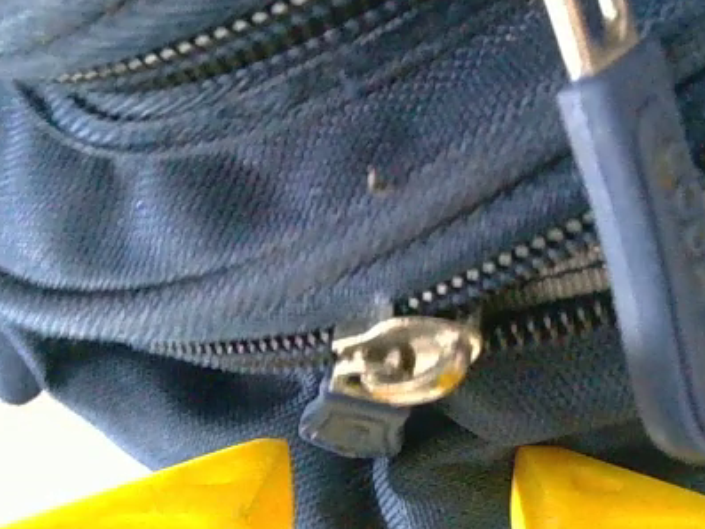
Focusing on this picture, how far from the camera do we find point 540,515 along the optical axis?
3.11 inches

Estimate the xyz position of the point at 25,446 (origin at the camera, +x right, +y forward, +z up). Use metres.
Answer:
(-0.097, 0.220, -0.054)

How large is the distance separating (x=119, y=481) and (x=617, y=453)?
15.2 centimetres

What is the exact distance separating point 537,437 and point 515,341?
15 millimetres

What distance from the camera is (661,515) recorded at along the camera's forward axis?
0.071 metres

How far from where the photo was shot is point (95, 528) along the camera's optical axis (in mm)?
74

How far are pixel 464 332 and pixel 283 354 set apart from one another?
0.075ft

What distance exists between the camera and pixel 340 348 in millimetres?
86

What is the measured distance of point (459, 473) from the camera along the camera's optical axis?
0.102 metres

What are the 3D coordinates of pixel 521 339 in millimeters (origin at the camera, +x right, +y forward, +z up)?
(21, 85, -9)

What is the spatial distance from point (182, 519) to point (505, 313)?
0.141 feet

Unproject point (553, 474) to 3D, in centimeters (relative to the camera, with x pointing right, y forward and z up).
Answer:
(2.3, 8.1, -2.4)

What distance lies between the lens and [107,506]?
7.6 cm

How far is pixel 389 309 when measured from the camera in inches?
3.27

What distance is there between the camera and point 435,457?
0.101 meters

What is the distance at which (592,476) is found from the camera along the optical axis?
8.0cm
